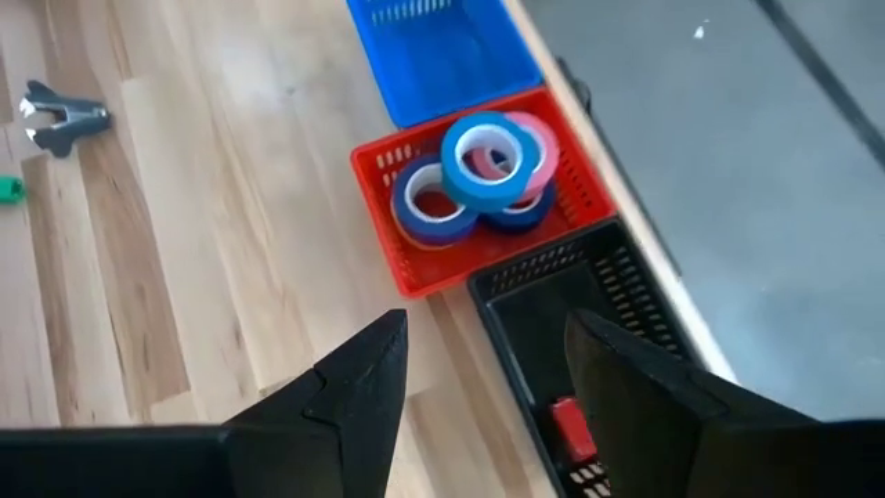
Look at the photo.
**Answer with one object name: which is farther from the gripper's fingertips, the blue basket near <450, 57> or the red basket near <429, 270>?**
The blue basket

**Are the jaws located right of the pink tape roll near <527, 119> in this frame? True or false?**
False

**Answer left or right: which side of the hand is the dark blue tape roll near <515, 220> on in the photo?**
Right

**is the red basket near <429, 270> down or up from the pink tape roll near <527, 119> in the photo? one word answer**
Down

**Assuming the pink tape roll near <527, 119> stays put, should the dark blue tape roll near <515, 220> be carried down or up in the picture to reach it?**
Up

**Determine whether a 10 cm forward translation of the gripper moves the fingertips beyond the point level with the pink tape roll near <527, 119>. True or false?**
False

